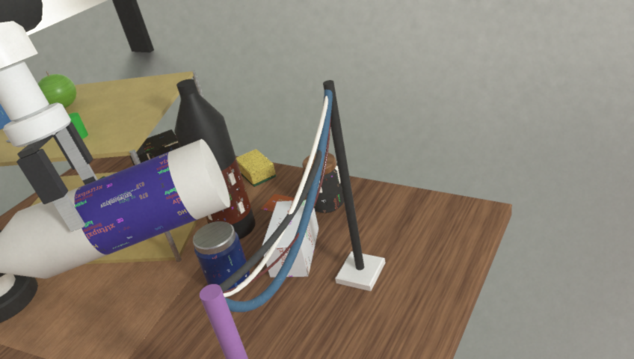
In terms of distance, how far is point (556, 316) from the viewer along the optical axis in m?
1.500

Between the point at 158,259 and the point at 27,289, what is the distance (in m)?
0.232

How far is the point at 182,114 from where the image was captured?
2.901 ft

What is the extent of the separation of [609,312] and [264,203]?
105.4 centimetres

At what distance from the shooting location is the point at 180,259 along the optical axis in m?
0.989

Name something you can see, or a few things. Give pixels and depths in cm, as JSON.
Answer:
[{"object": "sponge", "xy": [256, 167], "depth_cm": 114.7}]

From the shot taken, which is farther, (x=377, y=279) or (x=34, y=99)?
(x=377, y=279)

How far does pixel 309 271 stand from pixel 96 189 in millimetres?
410

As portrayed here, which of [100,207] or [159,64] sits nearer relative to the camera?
[100,207]

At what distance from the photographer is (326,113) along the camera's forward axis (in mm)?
692

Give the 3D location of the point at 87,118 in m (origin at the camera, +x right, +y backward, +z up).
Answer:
(-0.433, -1.001, 0.115)

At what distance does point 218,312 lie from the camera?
522mm

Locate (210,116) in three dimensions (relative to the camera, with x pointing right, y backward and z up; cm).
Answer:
(-17.9, -89.1, 10.6)

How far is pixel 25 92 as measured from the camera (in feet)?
1.838

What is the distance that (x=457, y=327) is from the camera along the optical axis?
762 mm

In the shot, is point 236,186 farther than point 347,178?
Yes

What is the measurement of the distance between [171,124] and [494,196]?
5.994ft

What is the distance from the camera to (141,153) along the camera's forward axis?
4.190ft
